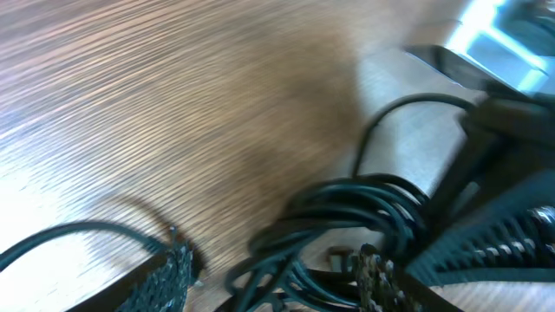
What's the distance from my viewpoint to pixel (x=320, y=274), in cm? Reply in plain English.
The camera sees pixel (x=320, y=274) at a depth of 17.5 centimetres.
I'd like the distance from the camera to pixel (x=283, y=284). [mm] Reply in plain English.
The estimated depth of pixel (x=283, y=284) from the camera is 166 millimetres.
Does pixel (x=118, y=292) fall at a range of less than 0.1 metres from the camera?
yes
